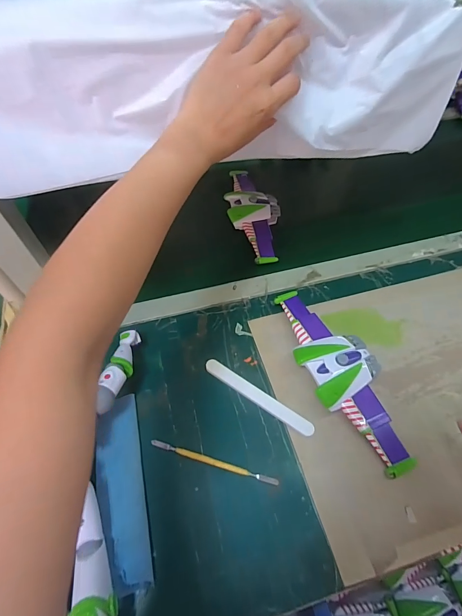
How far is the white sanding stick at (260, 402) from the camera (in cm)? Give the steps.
Edge pixels: (206, 362), (313, 434)
True size across the line of sight ~ 18.6 cm
Apparent size = sqrt((313 - 206)**2 + (434 - 362)**2) = 129 px
Focal length ~ 330 px
Depth = focal length * true size / apparent size = 330 * 18.6 / 129 = 47.6 cm
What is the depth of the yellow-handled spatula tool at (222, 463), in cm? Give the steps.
Edge pixels: (151, 441), (279, 484)
True size across the line of sight ~ 17.4 cm
Apparent size = sqrt((279 - 151)**2 + (484 - 441)**2) = 135 px
Depth = focal length * true size / apparent size = 330 * 17.4 / 135 = 42.5 cm
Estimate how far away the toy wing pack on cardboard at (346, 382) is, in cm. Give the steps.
Edge pixels: (293, 290), (404, 474)
True size across the line of sight ~ 31.1 cm
Apparent size = sqrt((404 - 293)**2 + (474 - 290)**2) = 215 px
Depth = focal length * true size / apparent size = 330 * 31.1 / 215 = 47.7 cm
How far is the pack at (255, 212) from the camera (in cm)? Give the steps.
Edge pixels: (231, 171), (277, 261)
True size across the line of sight ~ 21.3 cm
Apparent size = sqrt((277 - 231)**2 + (261 - 171)**2) = 101 px
Depth = focal length * true size / apparent size = 330 * 21.3 / 101 = 69.6 cm
